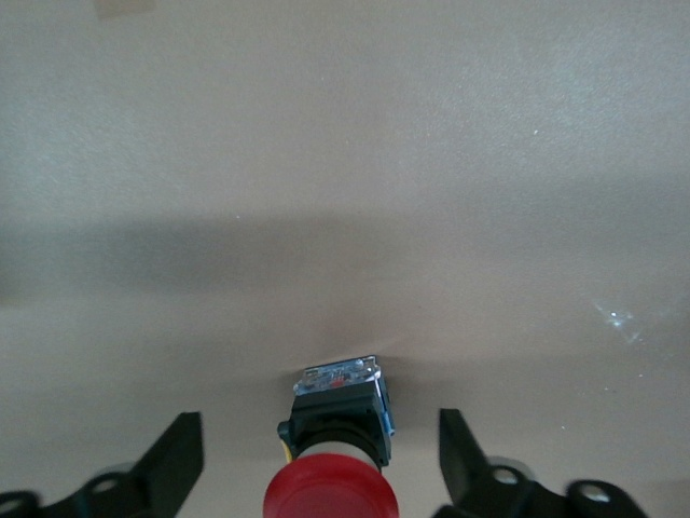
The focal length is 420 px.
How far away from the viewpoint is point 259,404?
191mm

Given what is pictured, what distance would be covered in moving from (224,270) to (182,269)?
18 mm

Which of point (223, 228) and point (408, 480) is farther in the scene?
point (408, 480)

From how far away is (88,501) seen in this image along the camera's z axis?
0.324 ft

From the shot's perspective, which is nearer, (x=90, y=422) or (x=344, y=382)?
(x=344, y=382)

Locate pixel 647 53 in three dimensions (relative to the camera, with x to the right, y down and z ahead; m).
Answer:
(0.114, -0.080, 0.158)

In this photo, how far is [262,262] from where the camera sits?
0.178 m

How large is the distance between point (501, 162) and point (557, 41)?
4.9 centimetres

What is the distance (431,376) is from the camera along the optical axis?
0.186m

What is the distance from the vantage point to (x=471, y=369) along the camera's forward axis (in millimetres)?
185

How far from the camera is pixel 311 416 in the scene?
0.148 metres

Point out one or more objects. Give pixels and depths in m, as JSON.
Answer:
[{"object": "red button", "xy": [333, 485], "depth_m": 0.111}]

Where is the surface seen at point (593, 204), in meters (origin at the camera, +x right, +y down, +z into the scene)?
(0.100, -0.024, 0.170)

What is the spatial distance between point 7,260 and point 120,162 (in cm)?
6.8

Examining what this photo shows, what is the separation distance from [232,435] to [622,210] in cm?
19.7

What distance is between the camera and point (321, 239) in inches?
6.89

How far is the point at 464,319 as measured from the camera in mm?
181

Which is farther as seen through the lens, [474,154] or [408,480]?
[408,480]
